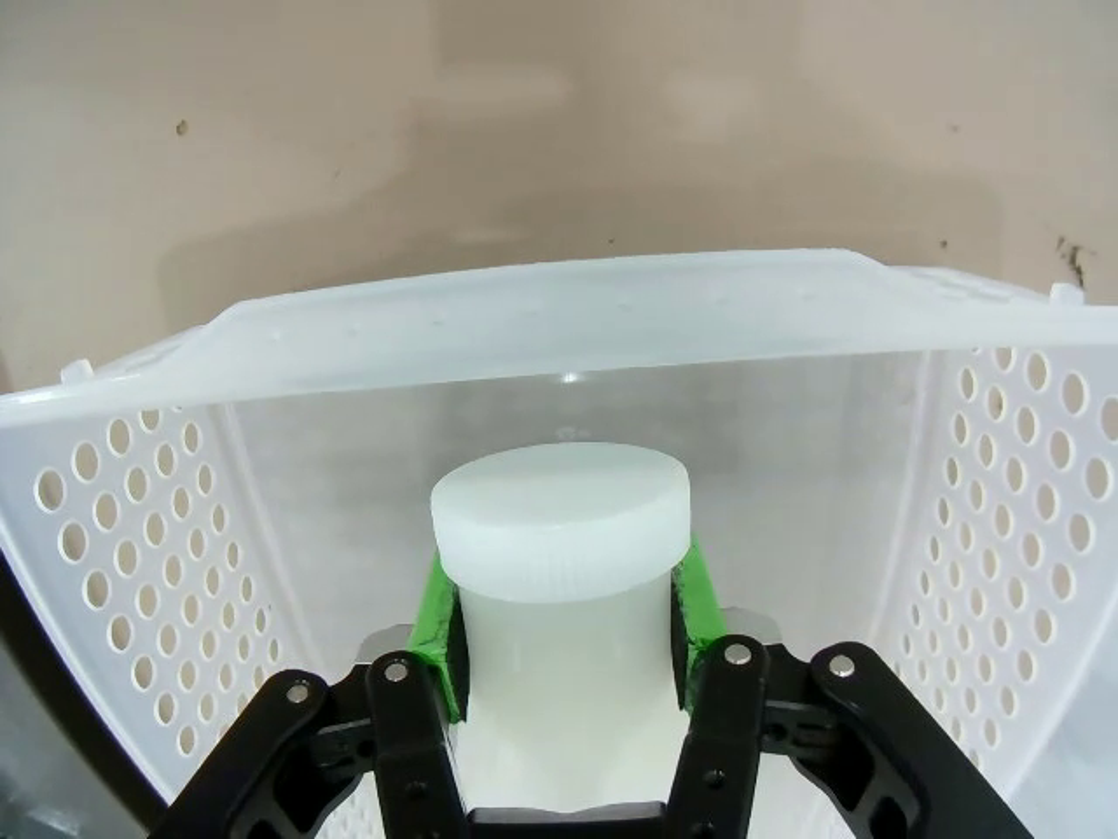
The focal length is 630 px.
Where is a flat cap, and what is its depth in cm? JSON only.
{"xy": [559, 520], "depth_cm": 11.6}
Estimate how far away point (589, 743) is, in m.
0.12
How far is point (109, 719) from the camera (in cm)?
10.4
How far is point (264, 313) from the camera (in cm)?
6.6
